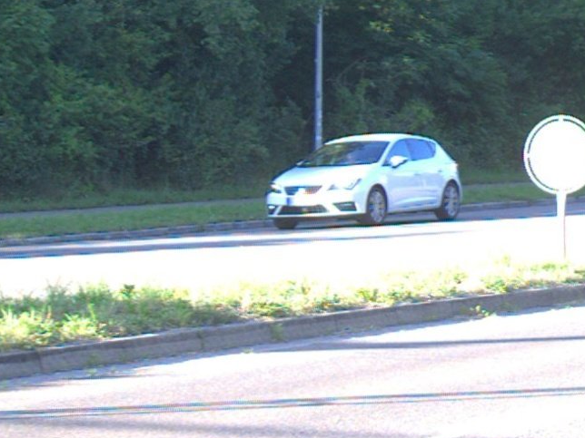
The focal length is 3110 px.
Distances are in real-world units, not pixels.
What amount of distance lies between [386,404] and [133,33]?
4201cm

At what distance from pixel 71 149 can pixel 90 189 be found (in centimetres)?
95

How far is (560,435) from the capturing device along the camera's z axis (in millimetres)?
14815

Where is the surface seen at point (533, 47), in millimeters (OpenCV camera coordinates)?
(5658, -4012, 72956)

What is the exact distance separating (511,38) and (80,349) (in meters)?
54.6

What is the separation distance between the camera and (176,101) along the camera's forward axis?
5855cm

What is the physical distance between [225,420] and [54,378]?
2552mm

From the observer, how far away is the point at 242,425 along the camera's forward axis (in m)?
15.2

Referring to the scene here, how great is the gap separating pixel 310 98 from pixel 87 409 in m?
53.3

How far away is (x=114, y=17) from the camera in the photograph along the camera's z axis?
55813 millimetres

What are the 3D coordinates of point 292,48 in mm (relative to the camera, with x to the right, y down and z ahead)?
(6, -3419, 62741)

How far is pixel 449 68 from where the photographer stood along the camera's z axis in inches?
2647

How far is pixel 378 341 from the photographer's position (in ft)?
68.1

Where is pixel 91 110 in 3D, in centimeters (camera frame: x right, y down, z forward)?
(-360, -194, 5582)

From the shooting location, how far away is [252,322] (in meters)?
20.4

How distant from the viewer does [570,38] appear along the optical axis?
72.8 metres

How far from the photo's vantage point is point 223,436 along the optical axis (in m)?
14.7

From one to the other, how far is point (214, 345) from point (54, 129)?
35114 millimetres
